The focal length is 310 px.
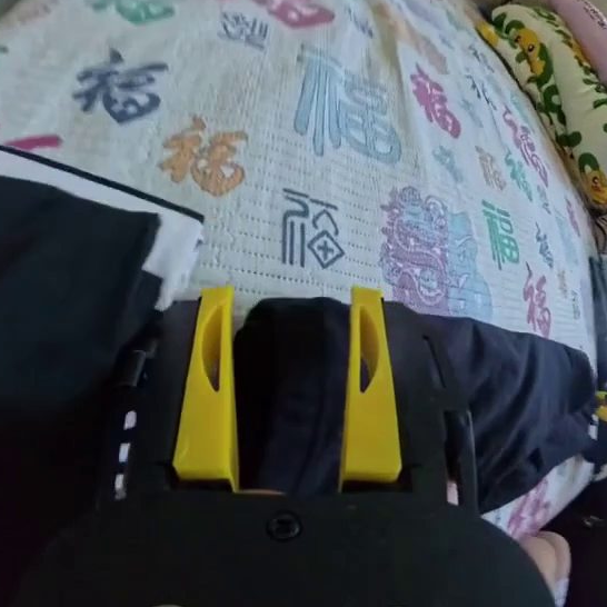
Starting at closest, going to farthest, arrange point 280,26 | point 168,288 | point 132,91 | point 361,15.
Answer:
point 168,288, point 132,91, point 280,26, point 361,15

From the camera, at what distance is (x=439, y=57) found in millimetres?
485

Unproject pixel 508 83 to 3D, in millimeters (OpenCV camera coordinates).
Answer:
(671, -687, 717)

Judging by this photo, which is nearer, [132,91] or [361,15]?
[132,91]

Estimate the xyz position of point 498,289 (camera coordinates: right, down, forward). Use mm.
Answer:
(266, -15, 379)

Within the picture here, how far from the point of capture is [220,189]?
8.68 inches

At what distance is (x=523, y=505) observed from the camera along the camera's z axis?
358 mm

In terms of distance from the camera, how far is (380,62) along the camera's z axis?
36.6 centimetres

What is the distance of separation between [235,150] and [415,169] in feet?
0.724

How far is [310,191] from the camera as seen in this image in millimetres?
258

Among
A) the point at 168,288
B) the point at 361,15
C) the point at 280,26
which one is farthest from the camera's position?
the point at 361,15

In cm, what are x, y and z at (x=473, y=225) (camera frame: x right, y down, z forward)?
(22.9, -10.2, 37.6)

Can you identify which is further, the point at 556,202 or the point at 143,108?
the point at 556,202

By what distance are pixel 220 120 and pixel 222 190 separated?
0.070 m

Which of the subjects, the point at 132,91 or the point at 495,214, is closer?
the point at 132,91

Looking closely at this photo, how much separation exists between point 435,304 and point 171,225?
0.267 m

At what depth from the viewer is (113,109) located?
0.624 ft

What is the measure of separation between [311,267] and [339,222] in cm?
5.4

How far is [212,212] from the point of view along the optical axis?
214 millimetres

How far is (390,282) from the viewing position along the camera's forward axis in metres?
0.282

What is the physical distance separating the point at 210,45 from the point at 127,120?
13.6 centimetres

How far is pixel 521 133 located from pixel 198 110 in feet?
2.652

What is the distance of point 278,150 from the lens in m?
0.251
